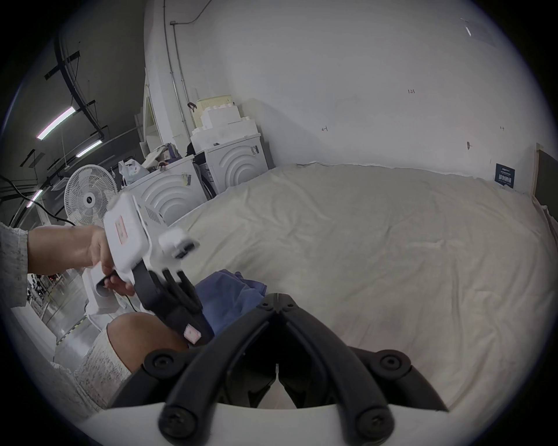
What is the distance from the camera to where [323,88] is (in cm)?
85.8

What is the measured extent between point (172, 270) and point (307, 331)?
184 millimetres

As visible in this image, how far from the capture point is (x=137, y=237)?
0.445 feet

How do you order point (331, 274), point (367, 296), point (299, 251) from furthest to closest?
point (299, 251)
point (331, 274)
point (367, 296)

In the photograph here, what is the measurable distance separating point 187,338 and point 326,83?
1.341m

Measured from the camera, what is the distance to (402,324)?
17.6cm

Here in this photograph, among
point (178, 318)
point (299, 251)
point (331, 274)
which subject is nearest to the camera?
point (178, 318)

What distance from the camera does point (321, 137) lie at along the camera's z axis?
1.093 meters

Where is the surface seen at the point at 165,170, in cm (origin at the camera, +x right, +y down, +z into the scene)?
(-73.8, -34.1, 87.4)

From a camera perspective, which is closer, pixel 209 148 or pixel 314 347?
pixel 314 347

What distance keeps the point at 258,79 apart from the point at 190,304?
1701mm

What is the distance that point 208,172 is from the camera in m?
1.123

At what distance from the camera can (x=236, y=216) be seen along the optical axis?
0.666 meters

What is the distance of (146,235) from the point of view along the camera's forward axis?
0.146 m

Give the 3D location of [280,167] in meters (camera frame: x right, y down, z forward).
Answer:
(0.014, -0.438, 1.251)

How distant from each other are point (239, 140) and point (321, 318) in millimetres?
1346

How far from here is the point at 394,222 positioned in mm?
373

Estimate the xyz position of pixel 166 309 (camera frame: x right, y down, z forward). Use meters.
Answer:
(-0.121, 0.093, 0.134)

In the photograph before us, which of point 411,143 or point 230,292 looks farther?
point 411,143

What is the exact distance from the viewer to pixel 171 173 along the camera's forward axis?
2.980 ft

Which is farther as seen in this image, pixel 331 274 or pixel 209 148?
pixel 209 148

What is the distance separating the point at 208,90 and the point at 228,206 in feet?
6.365

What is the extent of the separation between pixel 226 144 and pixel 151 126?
409.2cm
